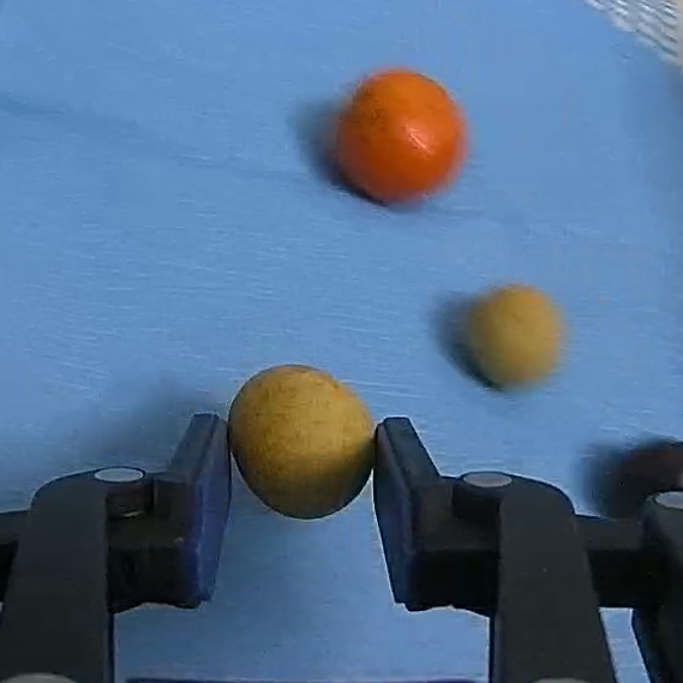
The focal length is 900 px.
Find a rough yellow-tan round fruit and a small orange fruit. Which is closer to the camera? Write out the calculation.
Rough yellow-tan round fruit: at (301, 430), depth ~ 13.8 cm
Small orange fruit: at (401, 127), depth ~ 24.7 cm
Compare the depths: 13.8 < 24.7
Closer to the camera: rough yellow-tan round fruit
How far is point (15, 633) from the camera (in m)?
0.07
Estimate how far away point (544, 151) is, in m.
0.30
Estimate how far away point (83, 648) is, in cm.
6.6
